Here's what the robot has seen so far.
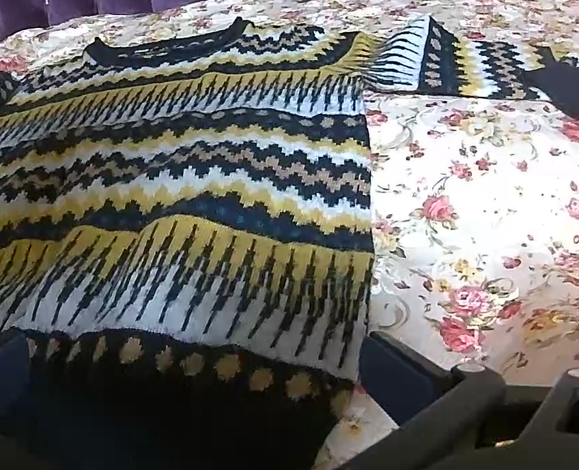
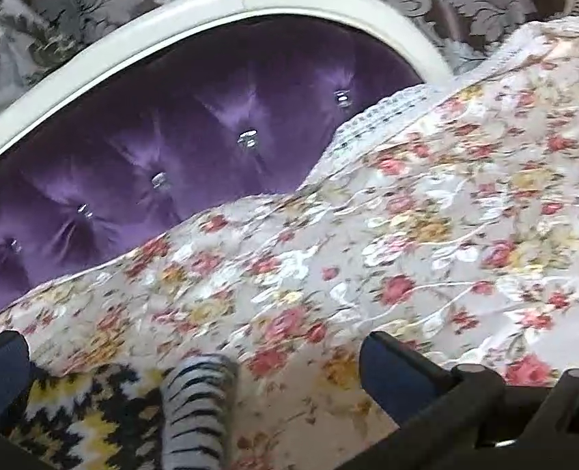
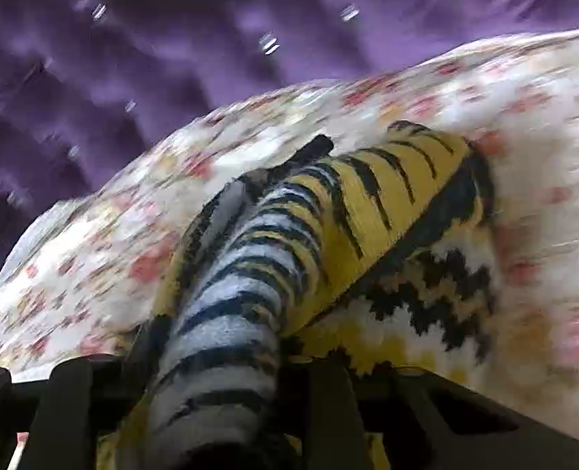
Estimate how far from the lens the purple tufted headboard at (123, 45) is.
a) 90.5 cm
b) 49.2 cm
b)
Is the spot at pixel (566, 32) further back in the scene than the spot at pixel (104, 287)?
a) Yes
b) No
b)
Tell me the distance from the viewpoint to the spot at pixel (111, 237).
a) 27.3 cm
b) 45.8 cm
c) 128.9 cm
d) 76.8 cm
b)
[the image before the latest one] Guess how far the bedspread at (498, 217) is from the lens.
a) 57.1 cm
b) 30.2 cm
b)
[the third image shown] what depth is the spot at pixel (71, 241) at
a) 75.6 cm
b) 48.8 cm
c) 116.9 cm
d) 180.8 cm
b)
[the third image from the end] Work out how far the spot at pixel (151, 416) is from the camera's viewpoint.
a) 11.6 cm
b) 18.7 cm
b)
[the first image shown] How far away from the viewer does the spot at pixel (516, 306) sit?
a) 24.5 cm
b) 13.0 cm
a)
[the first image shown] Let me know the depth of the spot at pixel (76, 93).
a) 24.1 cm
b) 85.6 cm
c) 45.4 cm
c)
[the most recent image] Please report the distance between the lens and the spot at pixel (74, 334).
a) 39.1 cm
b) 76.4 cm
a)
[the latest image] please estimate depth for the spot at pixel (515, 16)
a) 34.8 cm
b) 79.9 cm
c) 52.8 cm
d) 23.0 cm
a)
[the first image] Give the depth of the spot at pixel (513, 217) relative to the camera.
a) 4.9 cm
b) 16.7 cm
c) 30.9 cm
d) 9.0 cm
c)
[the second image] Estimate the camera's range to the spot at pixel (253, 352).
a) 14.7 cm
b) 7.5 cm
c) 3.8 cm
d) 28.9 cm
d)
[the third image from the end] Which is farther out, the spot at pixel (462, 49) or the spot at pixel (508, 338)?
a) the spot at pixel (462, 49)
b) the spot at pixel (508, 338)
a)
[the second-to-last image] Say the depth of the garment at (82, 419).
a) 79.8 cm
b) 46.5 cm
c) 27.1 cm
c)
